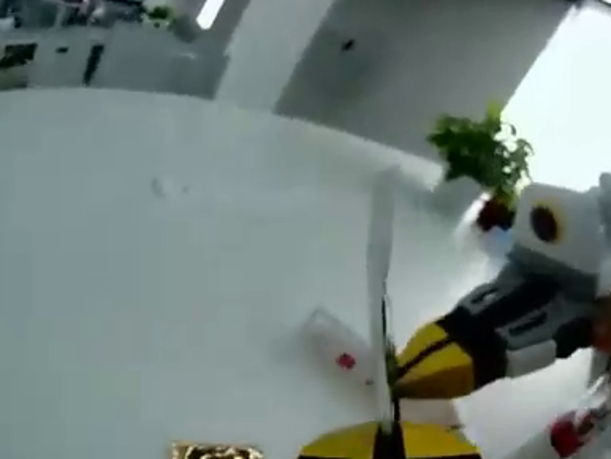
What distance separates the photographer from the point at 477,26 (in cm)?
209.8

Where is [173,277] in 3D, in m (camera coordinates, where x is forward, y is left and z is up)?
(0.308, 0.130, -0.042)

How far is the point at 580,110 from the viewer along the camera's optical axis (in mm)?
1644

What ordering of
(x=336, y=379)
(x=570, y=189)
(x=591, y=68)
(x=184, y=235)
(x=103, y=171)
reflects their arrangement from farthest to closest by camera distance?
(x=591, y=68)
(x=103, y=171)
(x=184, y=235)
(x=336, y=379)
(x=570, y=189)

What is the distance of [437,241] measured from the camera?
682mm

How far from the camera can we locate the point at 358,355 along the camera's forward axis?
277 mm

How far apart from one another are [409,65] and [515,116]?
0.999 m

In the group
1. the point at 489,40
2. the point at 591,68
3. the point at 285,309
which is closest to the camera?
the point at 285,309

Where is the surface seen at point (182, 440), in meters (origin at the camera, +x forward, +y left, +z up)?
(0.180, 0.089, -0.132)

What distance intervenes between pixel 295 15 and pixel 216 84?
1.782 m

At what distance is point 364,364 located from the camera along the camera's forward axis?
27.3cm

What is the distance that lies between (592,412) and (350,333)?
0.215 m

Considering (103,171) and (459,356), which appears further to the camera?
(103,171)

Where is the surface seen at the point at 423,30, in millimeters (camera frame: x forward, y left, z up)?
(2402, -890, 1751)

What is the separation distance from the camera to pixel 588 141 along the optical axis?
1624mm

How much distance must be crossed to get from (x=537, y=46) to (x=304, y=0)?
71.12 inches

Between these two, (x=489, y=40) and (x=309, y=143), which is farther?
(x=489, y=40)

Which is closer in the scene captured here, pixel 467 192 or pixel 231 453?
pixel 231 453

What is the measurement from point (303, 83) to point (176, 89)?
243.4 cm

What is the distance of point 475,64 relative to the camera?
2.158m

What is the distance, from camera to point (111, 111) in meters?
0.615

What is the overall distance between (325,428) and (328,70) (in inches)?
129.24

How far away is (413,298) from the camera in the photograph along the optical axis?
1.451 ft
